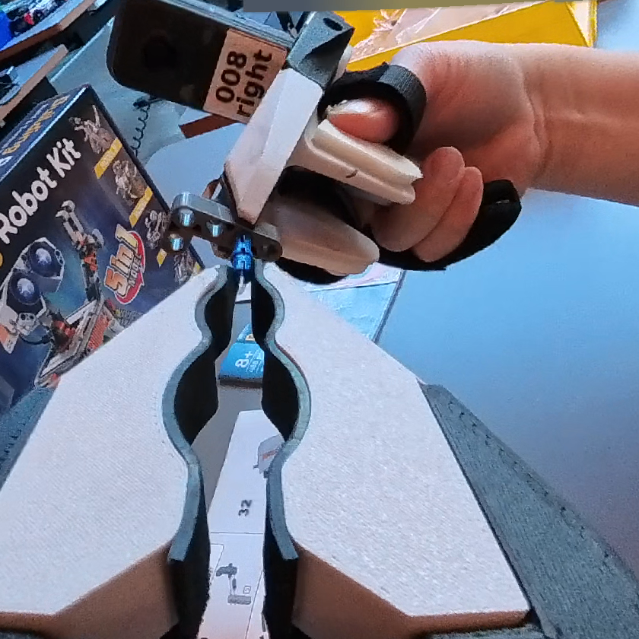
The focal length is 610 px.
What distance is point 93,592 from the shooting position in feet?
0.207

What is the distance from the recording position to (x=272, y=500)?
3.01 inches

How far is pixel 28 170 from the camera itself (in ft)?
1.260

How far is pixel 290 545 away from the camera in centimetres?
7.1

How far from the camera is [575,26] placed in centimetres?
54.5

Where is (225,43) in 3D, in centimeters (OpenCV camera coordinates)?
(-4.6, -12.6, 27.8)

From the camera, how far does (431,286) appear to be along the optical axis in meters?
0.488

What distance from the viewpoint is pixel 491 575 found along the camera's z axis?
7.1 cm

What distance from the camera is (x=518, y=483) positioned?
0.083 metres

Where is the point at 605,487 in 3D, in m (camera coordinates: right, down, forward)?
(0.141, 0.087, 0.334)

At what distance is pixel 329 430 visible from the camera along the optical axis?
8.8 cm
